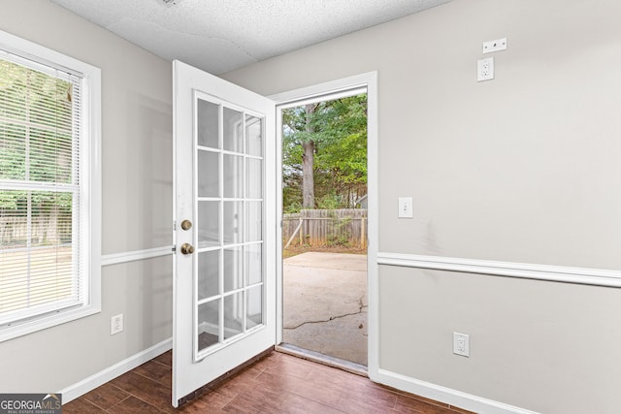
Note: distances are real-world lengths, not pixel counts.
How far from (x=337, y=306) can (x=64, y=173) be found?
2983mm

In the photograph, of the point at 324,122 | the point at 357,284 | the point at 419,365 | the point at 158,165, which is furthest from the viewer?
the point at 324,122

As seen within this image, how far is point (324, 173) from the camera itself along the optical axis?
7875 mm

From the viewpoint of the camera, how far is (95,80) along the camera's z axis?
1907mm

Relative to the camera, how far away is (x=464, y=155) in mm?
1700

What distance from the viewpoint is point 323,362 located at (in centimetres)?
217

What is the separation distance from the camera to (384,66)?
1.92 meters

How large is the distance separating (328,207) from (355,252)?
1424 millimetres

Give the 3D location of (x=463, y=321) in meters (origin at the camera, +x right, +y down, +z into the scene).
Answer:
(0.88, 0.66, 1.69)

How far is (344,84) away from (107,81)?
162 cm

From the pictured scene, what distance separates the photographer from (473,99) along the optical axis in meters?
1.67

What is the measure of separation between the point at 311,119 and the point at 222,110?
567 centimetres

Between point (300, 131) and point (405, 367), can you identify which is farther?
point (300, 131)

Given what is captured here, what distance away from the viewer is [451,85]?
1.72 meters

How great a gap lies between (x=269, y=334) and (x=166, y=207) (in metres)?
1.33

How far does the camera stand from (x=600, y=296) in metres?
1.41

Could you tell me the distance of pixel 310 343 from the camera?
8.41ft

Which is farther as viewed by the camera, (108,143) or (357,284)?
(357,284)

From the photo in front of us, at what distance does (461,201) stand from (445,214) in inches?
4.5

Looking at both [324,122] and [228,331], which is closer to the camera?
[228,331]

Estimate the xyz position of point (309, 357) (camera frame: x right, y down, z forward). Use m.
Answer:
(-0.01, 1.15, 2.23)

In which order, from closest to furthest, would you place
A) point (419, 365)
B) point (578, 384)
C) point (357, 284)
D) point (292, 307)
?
point (578, 384) → point (419, 365) → point (292, 307) → point (357, 284)

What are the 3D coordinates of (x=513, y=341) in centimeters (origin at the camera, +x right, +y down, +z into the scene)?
(110, 73, 158)
